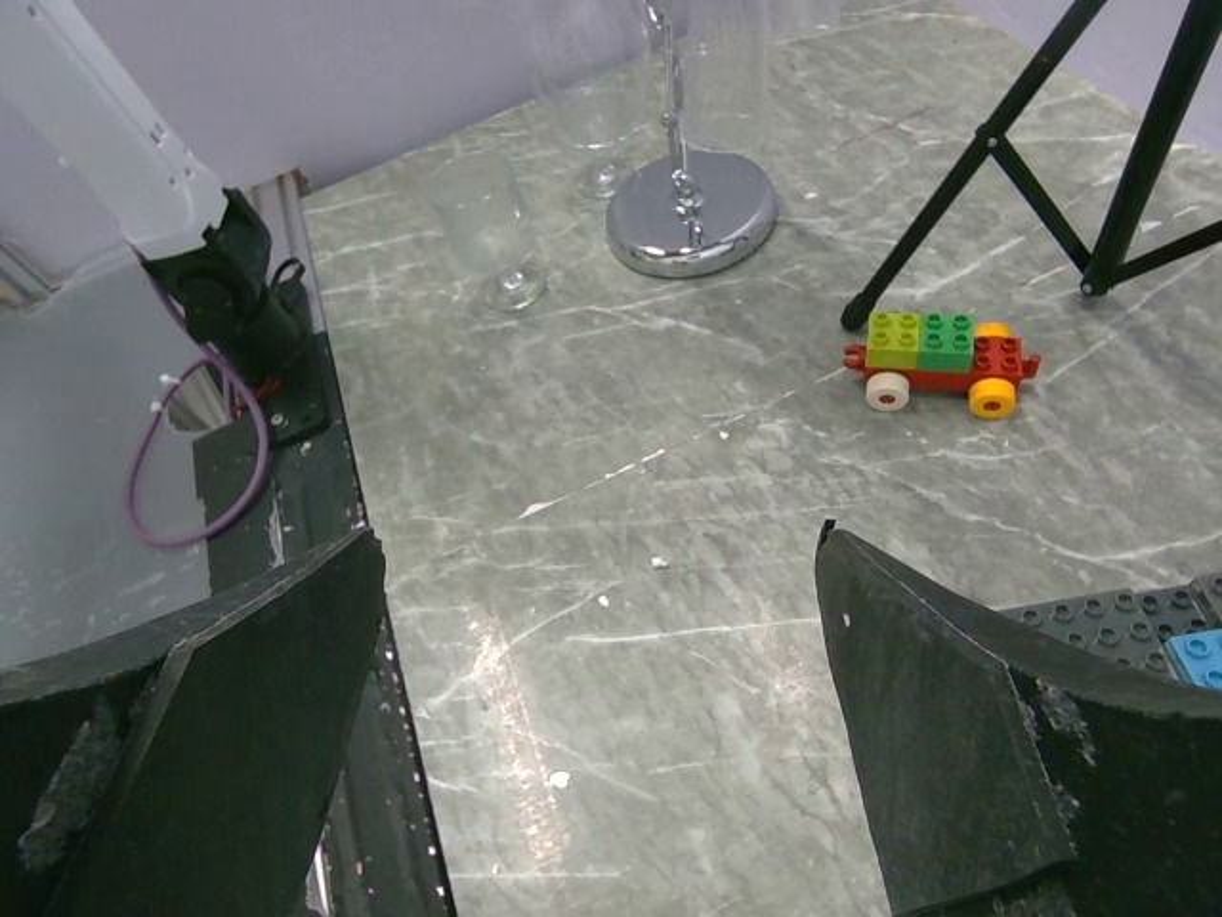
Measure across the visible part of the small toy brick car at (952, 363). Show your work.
True span ≈ 12.0 cm
Endpoints: (844, 356), (1036, 370)
Apparent span = √((1036 − 844)² + (370 − 356)²) = 193 px
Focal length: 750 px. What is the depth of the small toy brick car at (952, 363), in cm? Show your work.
Depth = focal length × true span / apparent span = 750 × 12.0 / 193 = 46.6 cm
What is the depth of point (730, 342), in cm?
56.8
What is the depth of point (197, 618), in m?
0.097
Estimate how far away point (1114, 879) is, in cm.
6.2
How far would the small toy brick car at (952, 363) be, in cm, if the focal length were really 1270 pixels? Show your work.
Depth = focal length × true span / apparent span = 1270 × 12.0 / 193 = 79.0 cm
